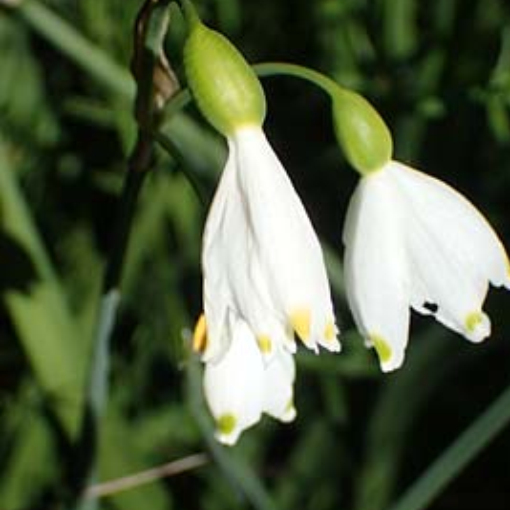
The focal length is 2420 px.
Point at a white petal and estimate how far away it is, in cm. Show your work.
Pixel: (283, 245)
Edge pixels: (245, 128), (316, 348)
Size in pixels = √((316 − 245)² + (348 − 128)²) = 231 px
True size ≈ 1.6 cm
Depth = focal length × true size ÷ size in pixels = 2420 × 1.6 ÷ 231 = 16.8 cm
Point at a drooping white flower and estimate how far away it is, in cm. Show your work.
Pixel: (253, 218)
Edge pixels: (195, 16), (283, 348)
Size in pixels = √((283 − 195)² + (348 − 16)²) = 343 px
True size ≈ 2.5 cm
Depth = focal length × true size ÷ size in pixels = 2420 × 2.5 ÷ 343 = 17.6 cm
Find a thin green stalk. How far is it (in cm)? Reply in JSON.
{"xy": [253, 499], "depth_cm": 23.1}
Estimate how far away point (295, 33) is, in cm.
30.3
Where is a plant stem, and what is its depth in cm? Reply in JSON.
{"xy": [297, 73], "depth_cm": 18.0}
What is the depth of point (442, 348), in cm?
26.4
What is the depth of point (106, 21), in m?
0.276
